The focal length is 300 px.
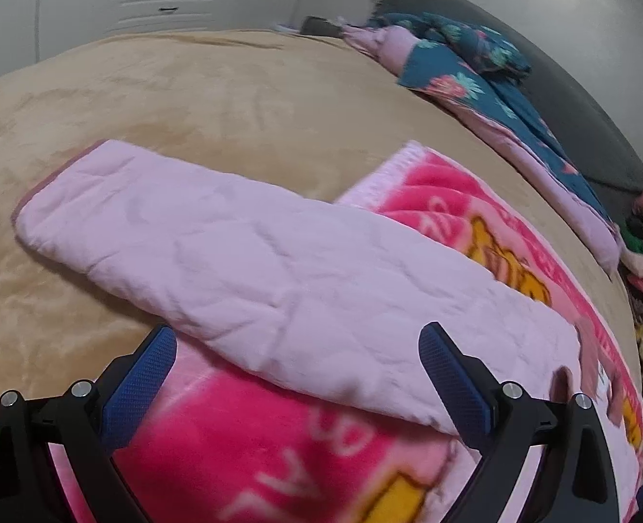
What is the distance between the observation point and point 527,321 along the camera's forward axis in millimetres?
264

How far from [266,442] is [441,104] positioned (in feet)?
3.660

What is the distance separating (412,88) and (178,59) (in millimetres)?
818

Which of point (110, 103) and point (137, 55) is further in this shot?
point (137, 55)

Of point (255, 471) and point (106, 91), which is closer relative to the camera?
point (255, 471)

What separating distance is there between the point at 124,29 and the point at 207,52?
1.134 meters

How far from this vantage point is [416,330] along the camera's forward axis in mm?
184

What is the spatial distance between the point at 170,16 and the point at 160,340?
1.889 metres

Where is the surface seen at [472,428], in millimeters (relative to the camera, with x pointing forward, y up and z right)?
(69, -49, 45)

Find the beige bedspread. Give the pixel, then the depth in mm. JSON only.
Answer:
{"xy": [150, 97], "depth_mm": 328}

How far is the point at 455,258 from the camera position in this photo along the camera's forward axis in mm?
266

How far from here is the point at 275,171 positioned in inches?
12.42

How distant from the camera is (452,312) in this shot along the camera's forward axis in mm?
212

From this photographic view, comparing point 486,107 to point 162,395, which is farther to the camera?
point 486,107

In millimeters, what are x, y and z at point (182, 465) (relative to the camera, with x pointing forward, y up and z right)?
(120, -112, -71)

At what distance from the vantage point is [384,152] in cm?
45.6

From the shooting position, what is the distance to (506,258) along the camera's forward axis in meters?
0.393

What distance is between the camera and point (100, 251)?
0.151m
